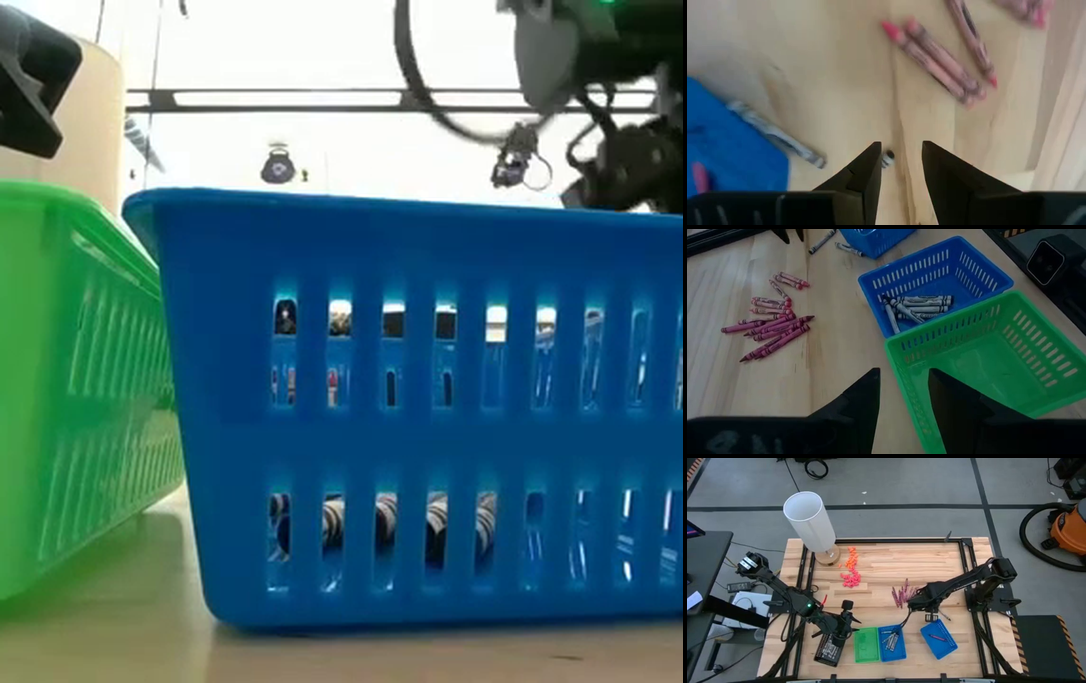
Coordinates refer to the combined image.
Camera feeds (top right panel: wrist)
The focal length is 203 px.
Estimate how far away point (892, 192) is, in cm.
19.7
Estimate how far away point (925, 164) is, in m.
0.099
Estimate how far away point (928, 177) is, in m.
0.096
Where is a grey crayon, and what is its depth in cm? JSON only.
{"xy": [777, 134], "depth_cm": 15.2}
